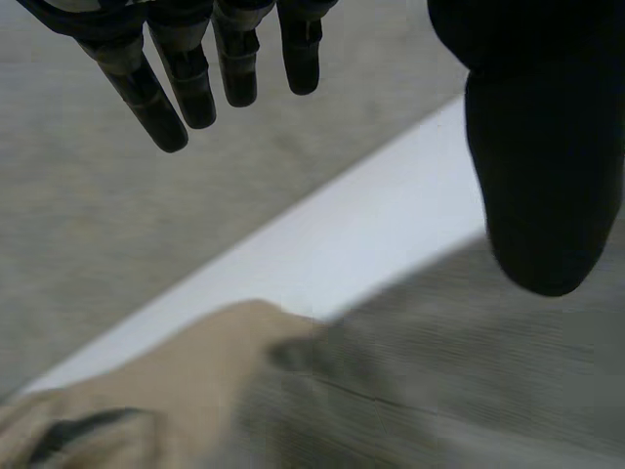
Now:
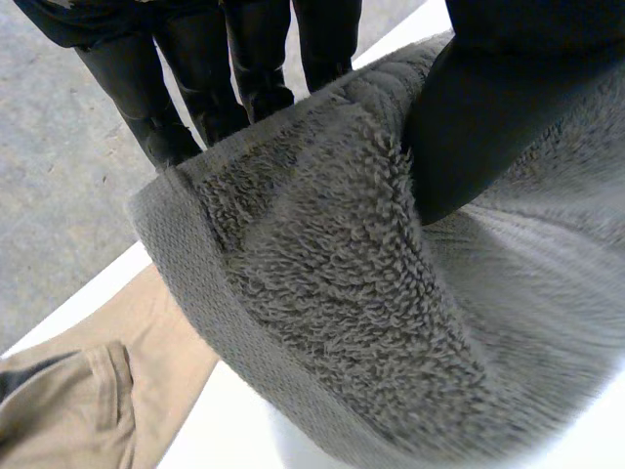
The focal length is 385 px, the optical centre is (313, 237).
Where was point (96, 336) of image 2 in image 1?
[136, 388]
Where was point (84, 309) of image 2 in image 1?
[127, 341]
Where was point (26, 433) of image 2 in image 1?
out of view
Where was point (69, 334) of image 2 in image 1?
[113, 378]
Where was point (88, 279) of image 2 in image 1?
[135, 311]
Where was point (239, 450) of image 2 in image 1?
out of view
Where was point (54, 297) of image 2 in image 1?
[103, 323]
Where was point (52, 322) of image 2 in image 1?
[97, 348]
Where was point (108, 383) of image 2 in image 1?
[143, 454]
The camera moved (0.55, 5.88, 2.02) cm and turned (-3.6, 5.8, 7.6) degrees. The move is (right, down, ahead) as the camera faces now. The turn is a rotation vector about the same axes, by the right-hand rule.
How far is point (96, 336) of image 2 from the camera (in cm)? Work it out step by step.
In image 1: (136, 388)
Lens distortion: small
With the camera's turn undone = (136, 388) rotated by (3.6, -5.8, -7.6) degrees = (113, 393)
Disparity in y = 393 - 336 = 57 px
Pixels from centre = 393 - 237 = 156 px
Depth = (focal length * move down - pixels from centre * move ahead) / disparity = (385 * 5.88 - 156 * 2.02) / 57 = (2263.8 - 315.12) / 57 = 1948.68 / 57 = 34.2 cm
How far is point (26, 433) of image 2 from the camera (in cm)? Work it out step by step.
In image 1: out of view, so can't triangulate
Estimated depth ≈ 24.0 cm
